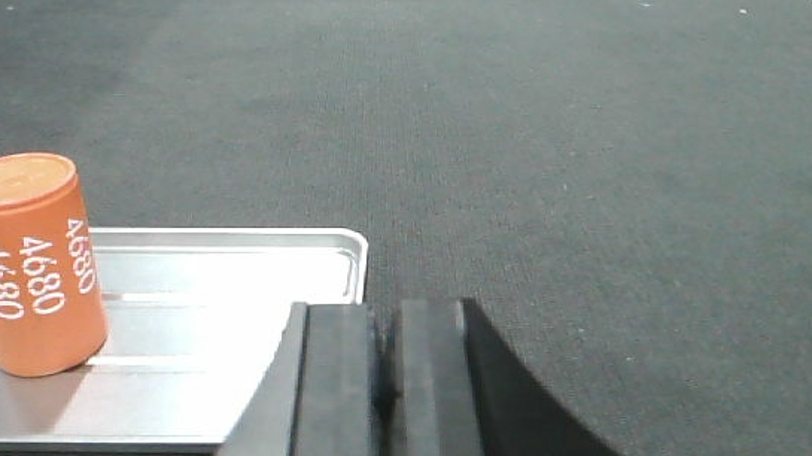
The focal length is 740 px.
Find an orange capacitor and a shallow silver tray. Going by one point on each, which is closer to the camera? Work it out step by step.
Orange capacitor: pixel (20, 215), depth ≈ 27.9 cm
Shallow silver tray: pixel (198, 300), depth ≈ 35.3 cm
Compare the depths: 27.9 < 35.3
Closer to the camera: orange capacitor
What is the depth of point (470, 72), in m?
0.638
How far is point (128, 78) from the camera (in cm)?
63.4
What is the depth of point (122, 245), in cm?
39.5
